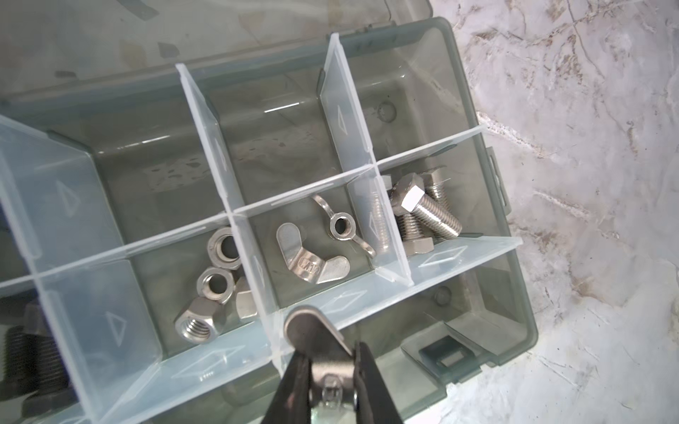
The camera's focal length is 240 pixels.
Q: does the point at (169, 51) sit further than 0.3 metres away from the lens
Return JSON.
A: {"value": false}
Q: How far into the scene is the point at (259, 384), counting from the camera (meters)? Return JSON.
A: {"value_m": 0.157}
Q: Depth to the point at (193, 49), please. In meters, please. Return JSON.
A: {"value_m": 0.154}
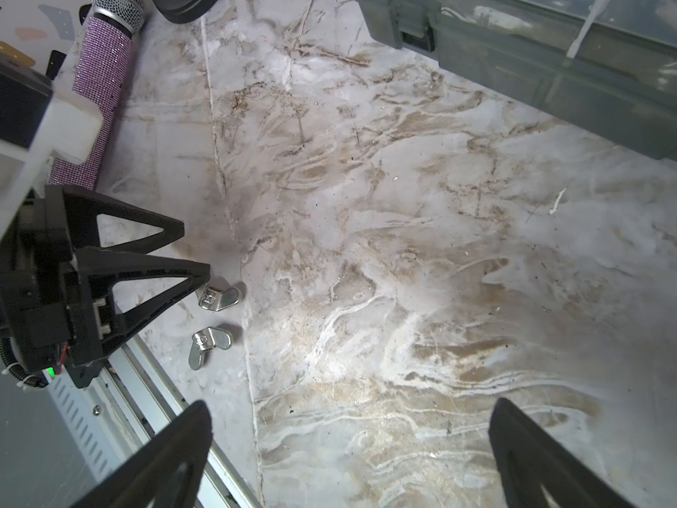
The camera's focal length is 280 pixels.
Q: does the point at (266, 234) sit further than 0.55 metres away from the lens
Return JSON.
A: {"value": false}
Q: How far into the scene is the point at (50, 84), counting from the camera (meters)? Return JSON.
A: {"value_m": 0.143}
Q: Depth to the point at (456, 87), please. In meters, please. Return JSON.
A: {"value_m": 0.213}
